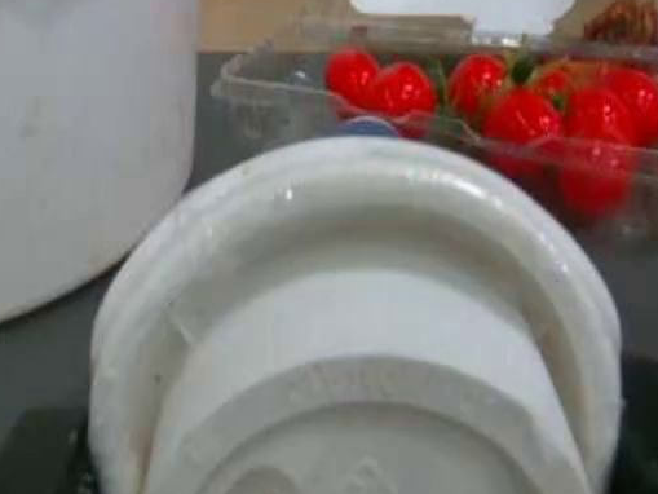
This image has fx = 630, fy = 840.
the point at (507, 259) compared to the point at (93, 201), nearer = point at (507, 259)
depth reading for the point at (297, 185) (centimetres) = 9
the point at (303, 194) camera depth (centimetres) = 9
